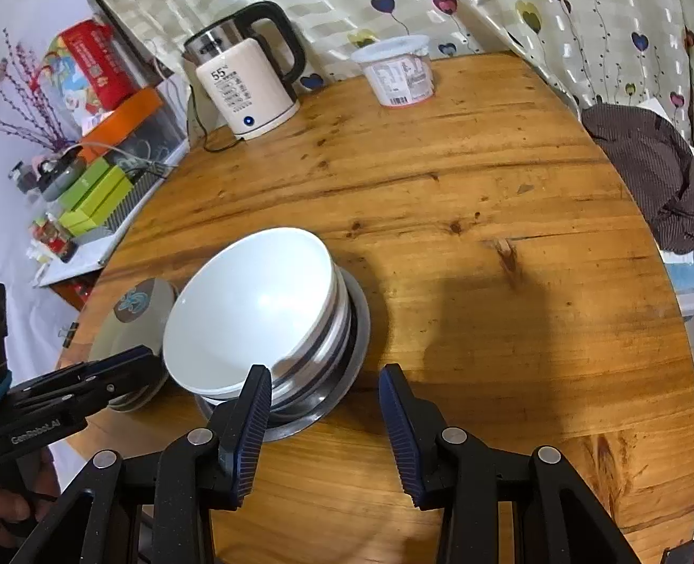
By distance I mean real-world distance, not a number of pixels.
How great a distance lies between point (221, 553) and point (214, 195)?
46.2 cm

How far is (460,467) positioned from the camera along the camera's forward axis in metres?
0.07

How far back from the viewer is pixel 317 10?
0.50m

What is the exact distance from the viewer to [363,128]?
1.367 feet

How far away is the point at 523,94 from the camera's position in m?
0.35

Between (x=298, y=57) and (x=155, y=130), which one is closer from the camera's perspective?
(x=298, y=57)

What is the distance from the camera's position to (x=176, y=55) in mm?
536

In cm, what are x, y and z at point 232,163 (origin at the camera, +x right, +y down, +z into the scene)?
(-19.6, -20.9, 52.1)

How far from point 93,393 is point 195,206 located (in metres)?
0.39

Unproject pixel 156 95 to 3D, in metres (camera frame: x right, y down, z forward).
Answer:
(-0.526, -0.536, 0.701)

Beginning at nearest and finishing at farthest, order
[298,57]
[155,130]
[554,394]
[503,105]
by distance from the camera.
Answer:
[554,394] < [503,105] < [298,57] < [155,130]

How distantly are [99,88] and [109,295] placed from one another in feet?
2.00

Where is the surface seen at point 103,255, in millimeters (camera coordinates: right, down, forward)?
(-524, -60, 564)

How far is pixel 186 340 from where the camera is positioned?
0.590ft

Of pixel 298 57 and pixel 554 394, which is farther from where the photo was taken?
pixel 298 57

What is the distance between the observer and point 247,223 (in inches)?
14.60

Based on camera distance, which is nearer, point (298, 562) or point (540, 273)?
point (298, 562)

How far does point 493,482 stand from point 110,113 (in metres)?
0.96

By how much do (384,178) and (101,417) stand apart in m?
0.41

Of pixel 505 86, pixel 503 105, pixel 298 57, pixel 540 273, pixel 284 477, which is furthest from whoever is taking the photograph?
pixel 298 57

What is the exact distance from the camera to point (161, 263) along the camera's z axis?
40.5 centimetres

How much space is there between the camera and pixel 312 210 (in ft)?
1.11

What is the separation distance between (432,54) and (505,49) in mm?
162
